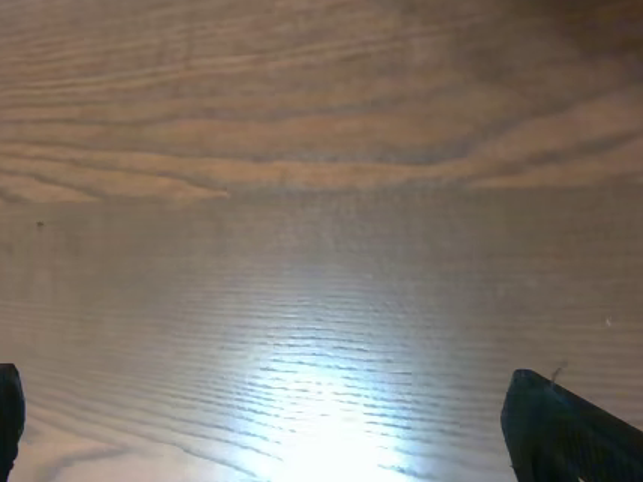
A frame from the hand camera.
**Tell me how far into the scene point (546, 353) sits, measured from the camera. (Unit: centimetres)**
Roughly 26.5cm

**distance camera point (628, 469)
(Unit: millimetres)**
Roughly 70mm

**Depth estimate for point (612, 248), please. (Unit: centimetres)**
Roughly 25.5cm

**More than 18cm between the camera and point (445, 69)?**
Yes

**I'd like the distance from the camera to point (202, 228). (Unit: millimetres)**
Roughly 313mm

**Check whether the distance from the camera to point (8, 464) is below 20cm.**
Yes

